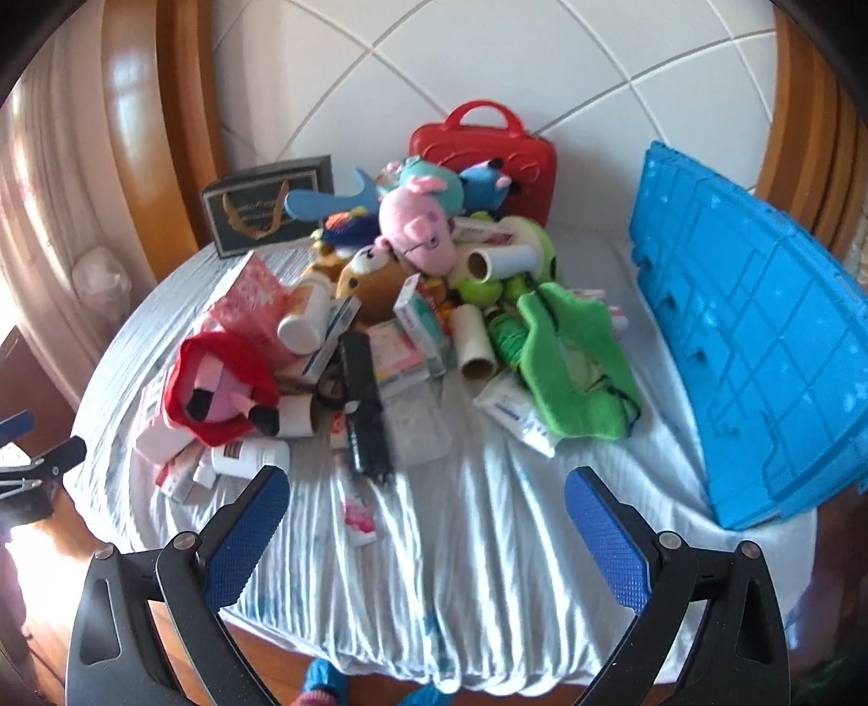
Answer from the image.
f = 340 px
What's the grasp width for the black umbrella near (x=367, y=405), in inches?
1.4 in
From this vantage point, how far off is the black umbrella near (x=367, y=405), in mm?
322 mm
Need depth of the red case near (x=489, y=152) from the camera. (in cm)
52.3 cm
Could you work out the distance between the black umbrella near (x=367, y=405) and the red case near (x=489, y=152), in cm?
51.0 cm
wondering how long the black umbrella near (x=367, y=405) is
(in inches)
6.2 in
